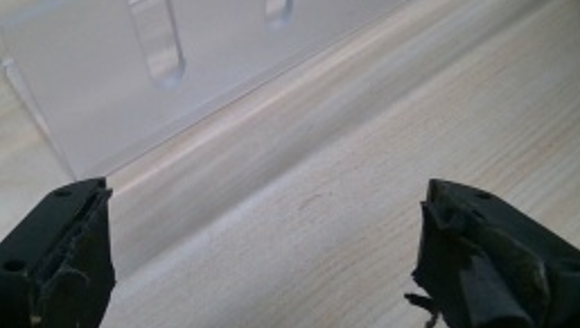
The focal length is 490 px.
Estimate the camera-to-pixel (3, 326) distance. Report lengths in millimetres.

63 mm

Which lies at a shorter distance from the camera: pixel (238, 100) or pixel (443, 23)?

Pixel (238, 100)

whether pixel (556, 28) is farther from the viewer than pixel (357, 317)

Yep

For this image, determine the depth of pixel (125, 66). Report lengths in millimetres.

121 mm

